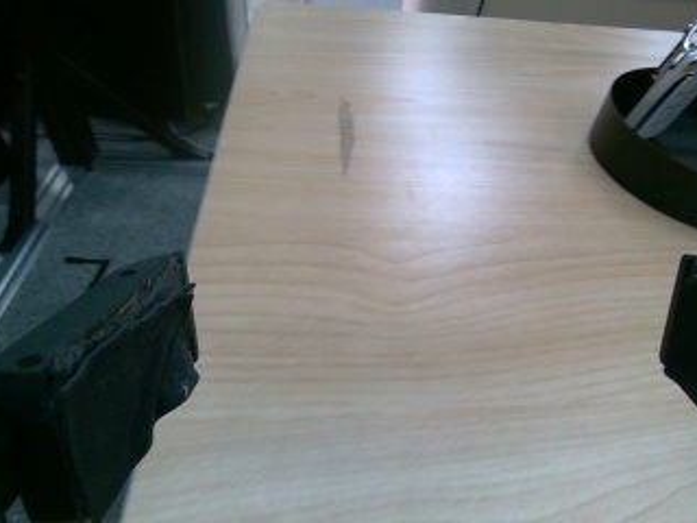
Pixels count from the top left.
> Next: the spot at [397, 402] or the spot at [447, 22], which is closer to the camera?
The spot at [397, 402]
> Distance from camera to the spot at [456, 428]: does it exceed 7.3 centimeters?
Yes
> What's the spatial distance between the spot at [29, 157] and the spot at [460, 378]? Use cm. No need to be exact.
125 centimeters
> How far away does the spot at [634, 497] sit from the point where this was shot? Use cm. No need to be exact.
14 centimeters
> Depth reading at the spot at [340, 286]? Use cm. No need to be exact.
20 centimeters
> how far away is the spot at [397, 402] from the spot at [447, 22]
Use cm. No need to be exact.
41 centimeters
